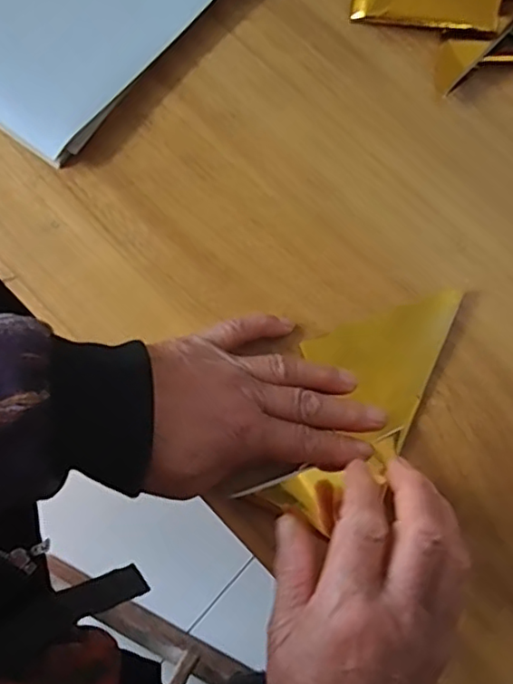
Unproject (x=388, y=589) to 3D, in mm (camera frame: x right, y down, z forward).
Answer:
(58, 109, 265)

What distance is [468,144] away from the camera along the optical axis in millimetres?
373

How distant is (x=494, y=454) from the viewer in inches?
12.97

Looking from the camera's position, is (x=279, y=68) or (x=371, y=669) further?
(x=279, y=68)

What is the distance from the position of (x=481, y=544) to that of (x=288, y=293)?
17.6 centimetres

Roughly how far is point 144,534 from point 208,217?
51.4 cm

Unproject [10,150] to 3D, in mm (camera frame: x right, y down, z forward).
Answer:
(-154, -120, 373)

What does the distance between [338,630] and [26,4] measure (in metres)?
0.49

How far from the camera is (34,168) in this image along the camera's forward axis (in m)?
0.37

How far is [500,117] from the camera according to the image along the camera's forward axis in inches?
14.79

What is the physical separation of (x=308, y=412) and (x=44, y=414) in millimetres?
133

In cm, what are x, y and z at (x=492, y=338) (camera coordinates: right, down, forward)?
(14.0, -0.2, 34.7)

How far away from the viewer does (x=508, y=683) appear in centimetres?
30.4

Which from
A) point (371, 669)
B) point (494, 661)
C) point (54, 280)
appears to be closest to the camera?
point (371, 669)

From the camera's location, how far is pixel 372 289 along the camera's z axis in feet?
1.16

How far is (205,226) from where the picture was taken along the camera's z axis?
1.182 ft

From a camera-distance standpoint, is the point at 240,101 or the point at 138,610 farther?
the point at 138,610

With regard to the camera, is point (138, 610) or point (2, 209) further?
point (138, 610)

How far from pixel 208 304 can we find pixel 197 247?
3.6cm

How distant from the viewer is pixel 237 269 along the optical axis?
356 mm

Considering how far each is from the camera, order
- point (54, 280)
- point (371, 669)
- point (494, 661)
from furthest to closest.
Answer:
1. point (54, 280)
2. point (494, 661)
3. point (371, 669)

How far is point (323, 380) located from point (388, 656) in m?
0.13

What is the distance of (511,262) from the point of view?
35.9 cm
